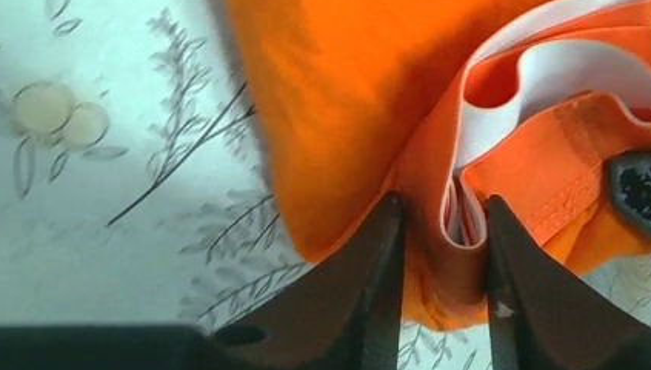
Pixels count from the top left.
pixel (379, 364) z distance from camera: 4 inches
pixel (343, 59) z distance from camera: 6 inches
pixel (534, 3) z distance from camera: 6 inches
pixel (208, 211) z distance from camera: 6 inches
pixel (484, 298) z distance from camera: 5 inches
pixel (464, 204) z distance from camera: 5 inches
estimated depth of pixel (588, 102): 6 inches
